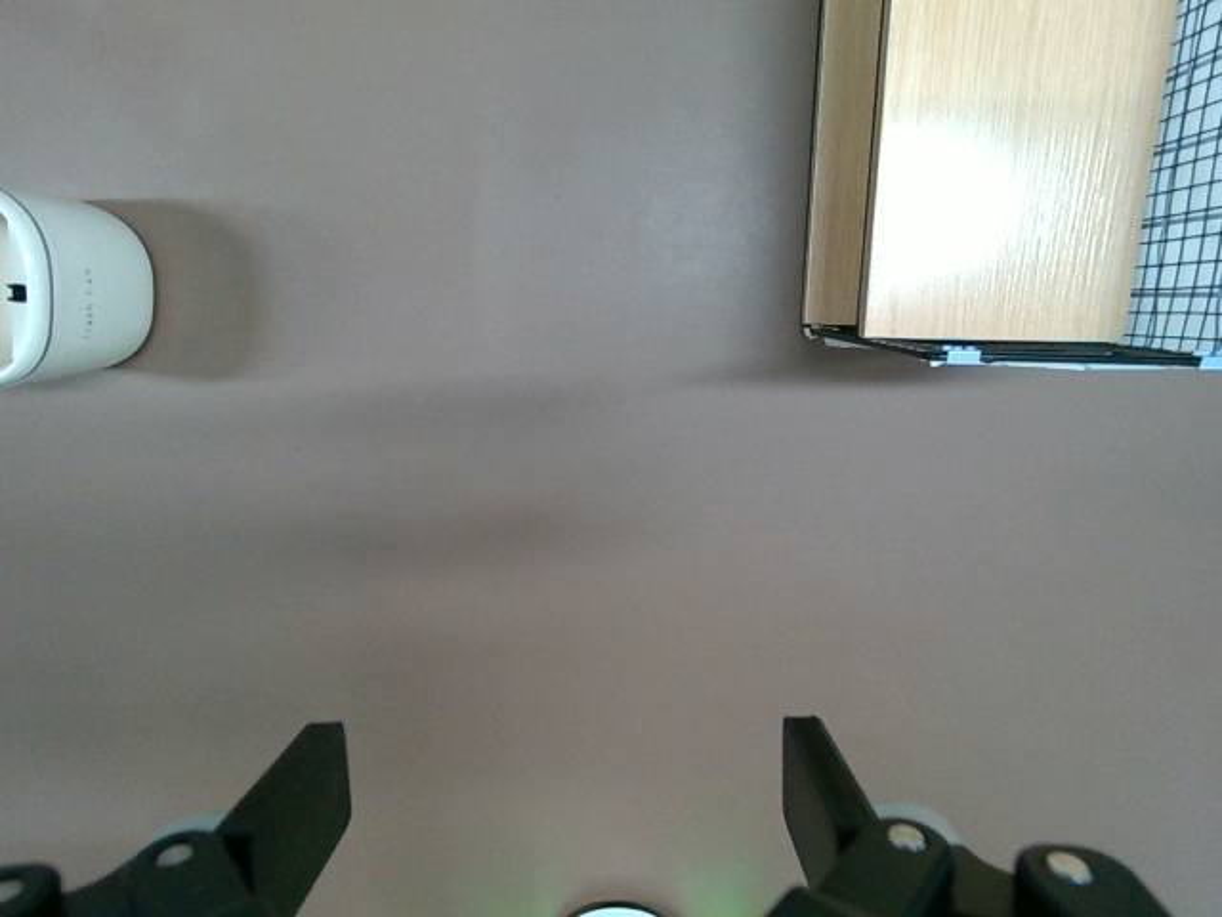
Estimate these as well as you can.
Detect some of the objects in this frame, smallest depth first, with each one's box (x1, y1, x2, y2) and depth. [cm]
1. light wooden box: [804, 0, 1178, 346]; 41.1 cm
2. white plastic device: [0, 191, 155, 386]; 48.7 cm

